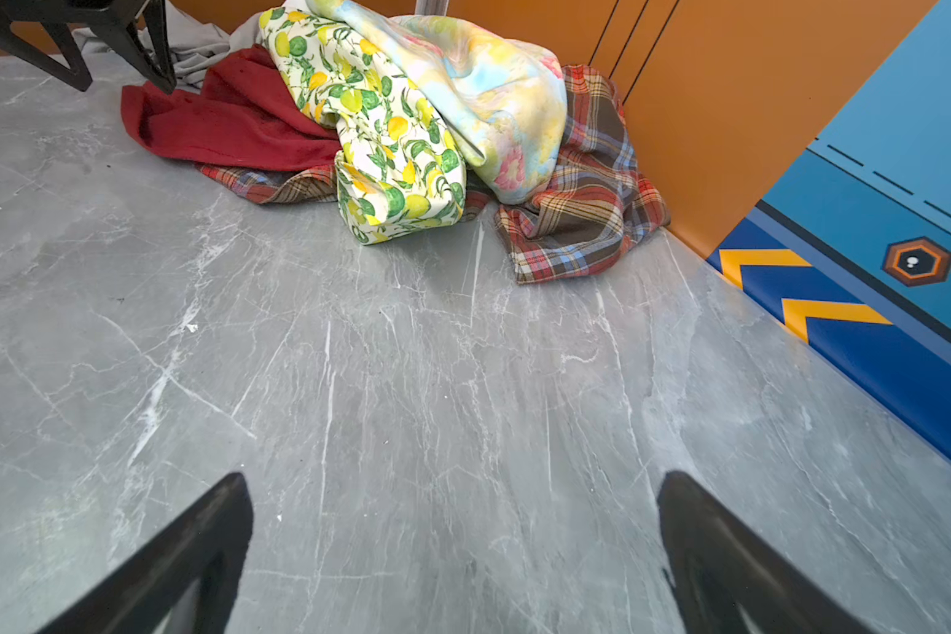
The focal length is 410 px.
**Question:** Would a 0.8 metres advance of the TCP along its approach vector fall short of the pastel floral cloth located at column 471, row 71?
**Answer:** nope

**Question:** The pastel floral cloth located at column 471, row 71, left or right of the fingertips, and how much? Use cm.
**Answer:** right 2.4 centimetres

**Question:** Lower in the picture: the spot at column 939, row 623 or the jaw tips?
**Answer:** the spot at column 939, row 623

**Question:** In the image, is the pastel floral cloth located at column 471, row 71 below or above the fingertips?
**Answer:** above

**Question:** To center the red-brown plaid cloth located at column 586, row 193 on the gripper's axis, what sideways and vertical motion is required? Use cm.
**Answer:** right 13.7 centimetres, then down 4.6 centimetres

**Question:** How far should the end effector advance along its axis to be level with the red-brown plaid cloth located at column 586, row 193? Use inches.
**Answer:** 13.1 inches

